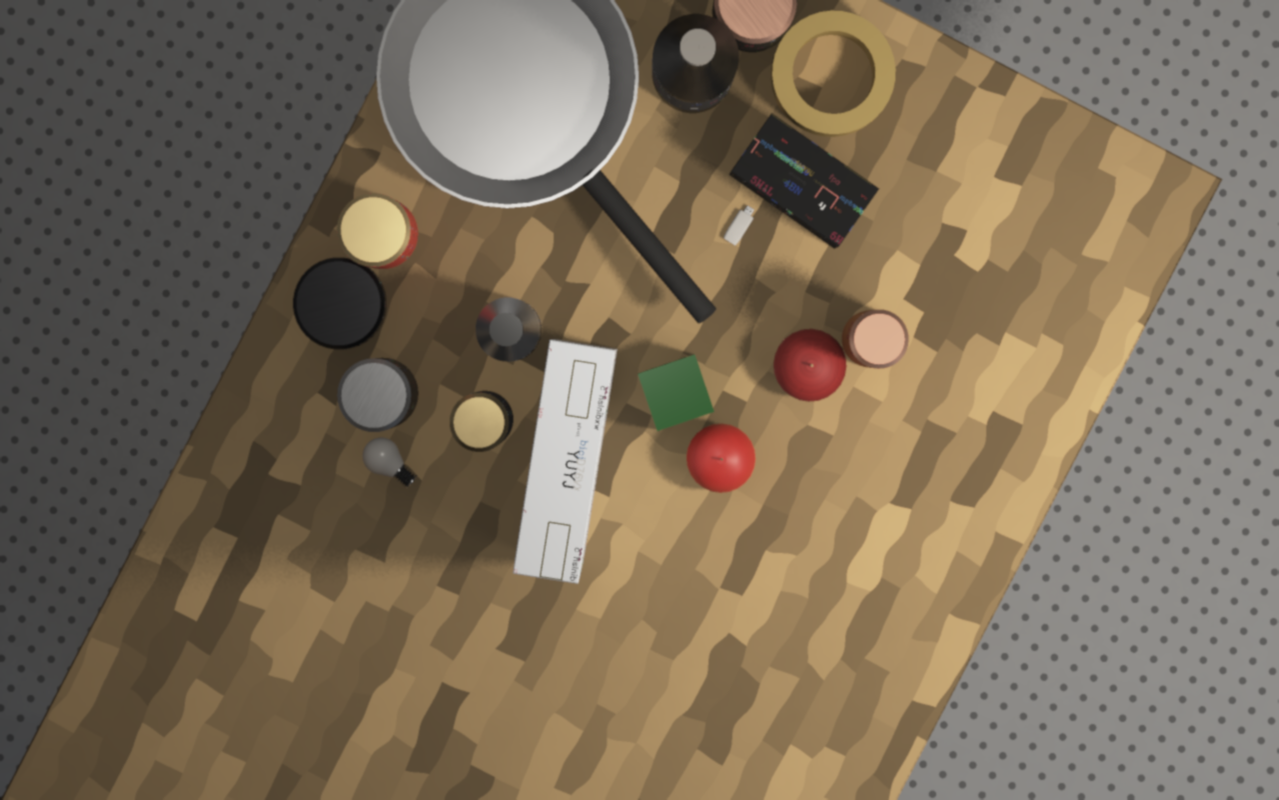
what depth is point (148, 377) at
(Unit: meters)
4.15
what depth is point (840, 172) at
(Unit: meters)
3.31
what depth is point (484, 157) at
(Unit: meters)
3.38
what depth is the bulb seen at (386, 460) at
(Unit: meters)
3.36
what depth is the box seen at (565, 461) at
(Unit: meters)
3.09
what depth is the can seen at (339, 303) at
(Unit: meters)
3.35
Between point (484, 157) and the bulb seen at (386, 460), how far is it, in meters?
0.30
